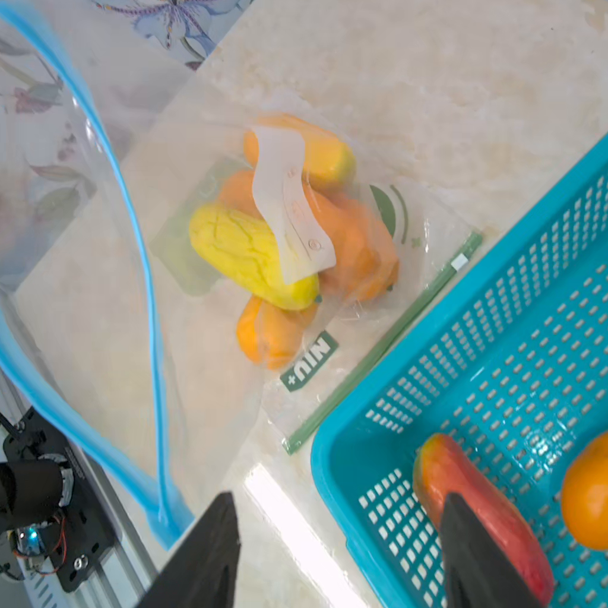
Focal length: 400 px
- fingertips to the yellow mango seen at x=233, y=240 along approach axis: 0.189 m
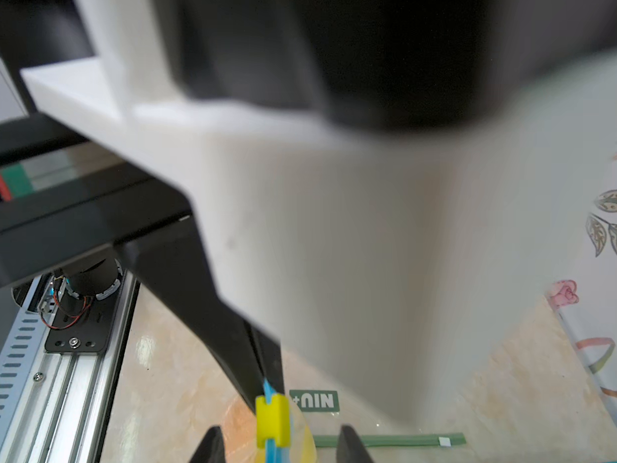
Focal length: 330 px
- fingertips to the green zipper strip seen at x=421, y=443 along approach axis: 0.224 m
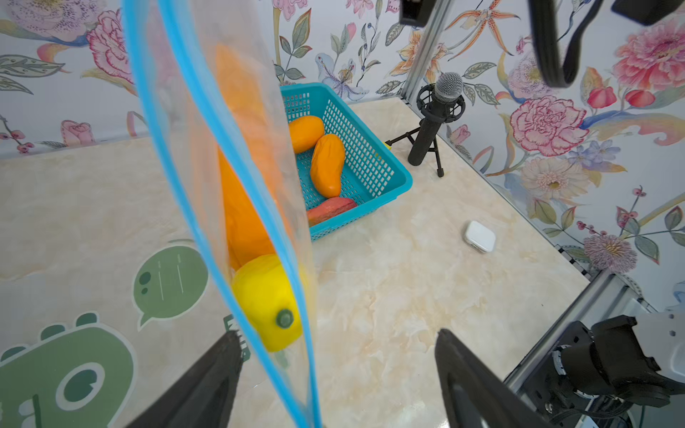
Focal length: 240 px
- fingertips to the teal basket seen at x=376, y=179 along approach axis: 0.421 m
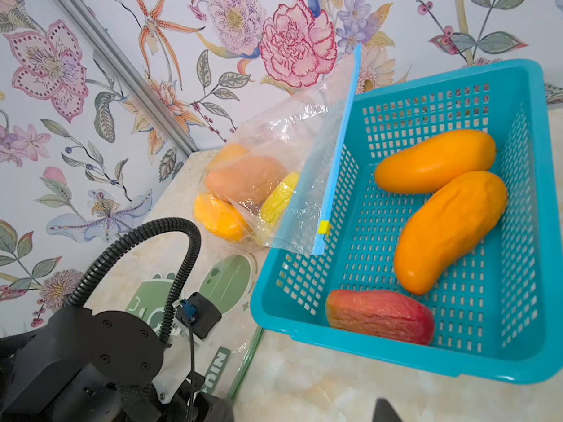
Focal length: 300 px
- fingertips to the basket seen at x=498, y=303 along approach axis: 0.194 m
